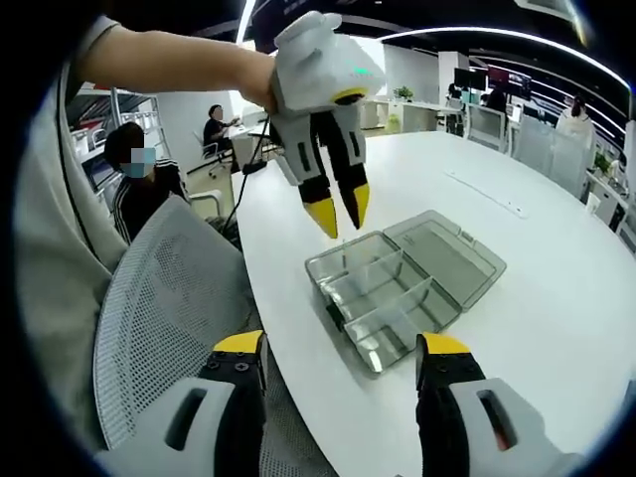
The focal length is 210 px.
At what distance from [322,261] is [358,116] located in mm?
179

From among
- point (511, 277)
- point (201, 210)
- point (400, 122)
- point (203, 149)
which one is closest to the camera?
point (511, 277)

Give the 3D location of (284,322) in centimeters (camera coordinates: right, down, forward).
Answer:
(-6.2, 10.3, 24.7)

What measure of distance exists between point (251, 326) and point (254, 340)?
0.664 ft

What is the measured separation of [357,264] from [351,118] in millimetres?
199

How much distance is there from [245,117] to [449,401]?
295.7 cm

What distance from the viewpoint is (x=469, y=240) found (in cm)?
27.2

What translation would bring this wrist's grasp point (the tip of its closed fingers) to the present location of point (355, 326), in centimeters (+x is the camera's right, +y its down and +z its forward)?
(1.0, 2.7, 6.3)

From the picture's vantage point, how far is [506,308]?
0.210 m

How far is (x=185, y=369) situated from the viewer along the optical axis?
5.33 inches

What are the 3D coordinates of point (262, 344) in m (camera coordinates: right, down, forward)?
(-0.035, 0.052, 0.092)

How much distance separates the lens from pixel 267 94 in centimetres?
14.0

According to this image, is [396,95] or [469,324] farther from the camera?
[396,95]

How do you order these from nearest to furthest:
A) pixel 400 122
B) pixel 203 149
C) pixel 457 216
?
pixel 457 216 → pixel 203 149 → pixel 400 122

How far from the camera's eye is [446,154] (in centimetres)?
68.4

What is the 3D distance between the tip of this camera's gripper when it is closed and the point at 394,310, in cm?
10.2

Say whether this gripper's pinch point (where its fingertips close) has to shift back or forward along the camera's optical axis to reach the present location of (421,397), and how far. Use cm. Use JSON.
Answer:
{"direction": "back", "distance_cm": 6.3}

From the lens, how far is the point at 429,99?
443.4 centimetres

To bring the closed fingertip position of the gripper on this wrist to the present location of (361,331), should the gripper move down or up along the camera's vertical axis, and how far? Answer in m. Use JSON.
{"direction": "down", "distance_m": 0.040}

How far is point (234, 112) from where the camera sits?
3.272 metres

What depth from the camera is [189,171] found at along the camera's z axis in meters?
3.505

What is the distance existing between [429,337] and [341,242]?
26.4 centimetres

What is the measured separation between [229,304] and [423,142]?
0.956 m

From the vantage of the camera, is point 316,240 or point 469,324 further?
point 316,240

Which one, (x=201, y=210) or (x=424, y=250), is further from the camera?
(x=201, y=210)

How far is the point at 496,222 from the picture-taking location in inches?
13.86

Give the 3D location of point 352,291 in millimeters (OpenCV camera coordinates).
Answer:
(23, 62, 254)
